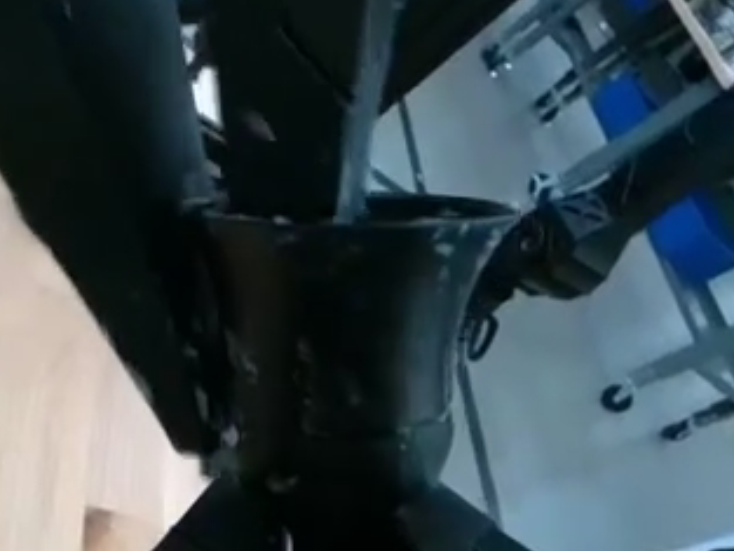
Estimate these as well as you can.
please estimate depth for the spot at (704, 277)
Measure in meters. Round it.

3.83 meters.

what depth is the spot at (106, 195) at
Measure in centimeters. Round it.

It's roughly 7 centimeters from the lens.

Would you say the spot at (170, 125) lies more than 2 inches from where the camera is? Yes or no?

Yes.

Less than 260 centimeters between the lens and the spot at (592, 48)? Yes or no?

No.

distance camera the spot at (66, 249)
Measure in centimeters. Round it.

About 7 centimeters from the camera.

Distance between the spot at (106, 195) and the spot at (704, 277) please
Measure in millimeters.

Approximately 4071 millimeters.

